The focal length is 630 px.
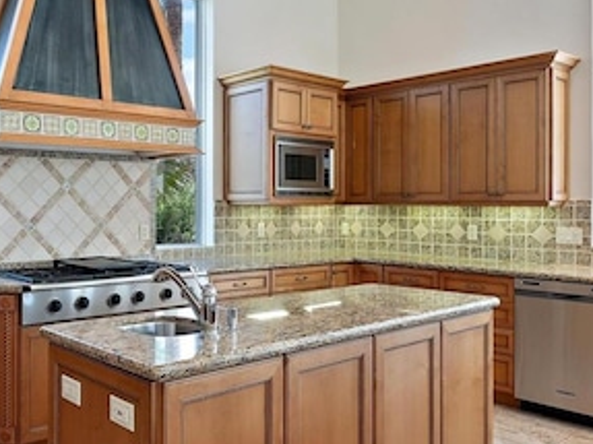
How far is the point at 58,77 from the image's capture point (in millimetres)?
3422

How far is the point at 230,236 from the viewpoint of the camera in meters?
5.24

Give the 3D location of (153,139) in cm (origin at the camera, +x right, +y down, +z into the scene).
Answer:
(-89, -51, 382)

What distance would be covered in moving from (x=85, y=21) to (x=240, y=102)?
170cm

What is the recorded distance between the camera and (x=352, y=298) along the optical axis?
2.81 metres

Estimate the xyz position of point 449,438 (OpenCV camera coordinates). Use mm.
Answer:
(596, 880, 2709)

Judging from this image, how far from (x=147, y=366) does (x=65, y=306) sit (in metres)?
1.85

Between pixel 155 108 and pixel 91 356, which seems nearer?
pixel 91 356

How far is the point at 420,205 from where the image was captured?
549 centimetres

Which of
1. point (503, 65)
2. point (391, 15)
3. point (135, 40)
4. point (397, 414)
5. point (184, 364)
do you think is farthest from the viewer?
point (391, 15)

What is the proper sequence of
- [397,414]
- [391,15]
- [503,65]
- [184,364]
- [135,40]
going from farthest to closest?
[391,15] > [503,65] > [135,40] > [397,414] > [184,364]

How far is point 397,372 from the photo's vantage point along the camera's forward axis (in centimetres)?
240

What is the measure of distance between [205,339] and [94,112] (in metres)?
2.06

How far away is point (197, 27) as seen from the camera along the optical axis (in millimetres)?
5140

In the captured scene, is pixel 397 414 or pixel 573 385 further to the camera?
pixel 573 385

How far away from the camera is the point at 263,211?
5.53 m

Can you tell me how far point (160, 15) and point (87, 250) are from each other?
163cm

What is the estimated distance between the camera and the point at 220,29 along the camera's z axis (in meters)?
5.19

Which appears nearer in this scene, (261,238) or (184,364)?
(184,364)

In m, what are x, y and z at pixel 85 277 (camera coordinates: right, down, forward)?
(-1.19, 0.31, 3.41)

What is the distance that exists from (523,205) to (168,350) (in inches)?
144

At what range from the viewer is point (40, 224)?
389 centimetres

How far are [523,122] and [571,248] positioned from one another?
0.95 metres
